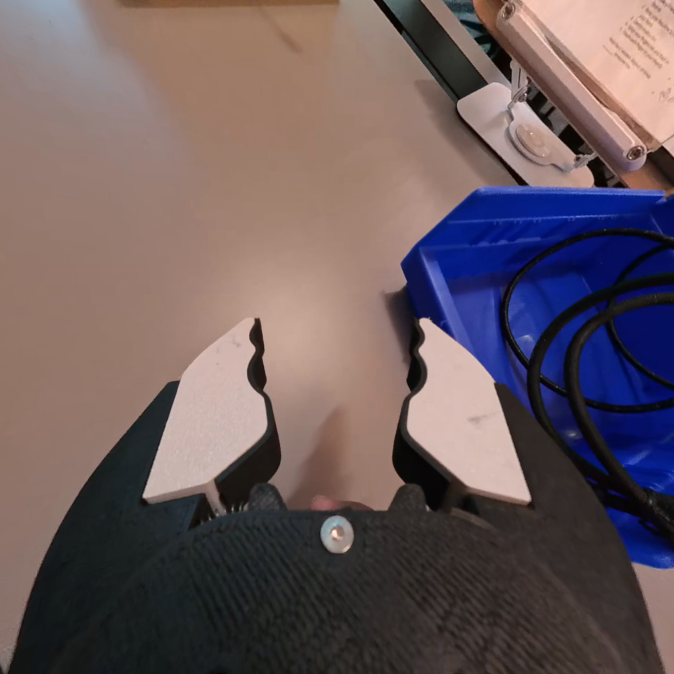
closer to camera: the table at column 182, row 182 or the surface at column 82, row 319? the surface at column 82, row 319
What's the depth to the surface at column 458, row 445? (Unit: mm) 70mm
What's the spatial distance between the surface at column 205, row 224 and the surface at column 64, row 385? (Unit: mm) 142mm
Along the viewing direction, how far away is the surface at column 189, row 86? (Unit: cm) 26.4cm
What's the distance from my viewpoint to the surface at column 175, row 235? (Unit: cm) 21.4cm
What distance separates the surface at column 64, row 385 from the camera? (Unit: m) 0.164m
